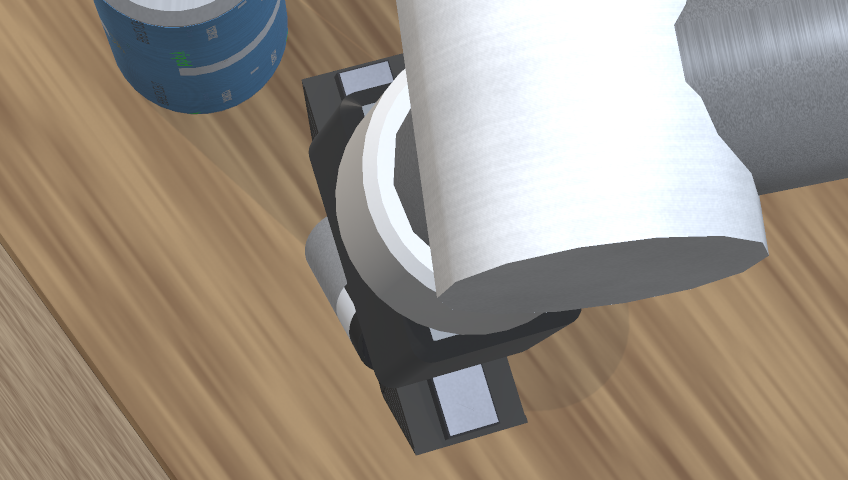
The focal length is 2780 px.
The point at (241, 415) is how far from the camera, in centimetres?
100.2

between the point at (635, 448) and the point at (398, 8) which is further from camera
point at (635, 448)

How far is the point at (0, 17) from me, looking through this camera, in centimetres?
103.2

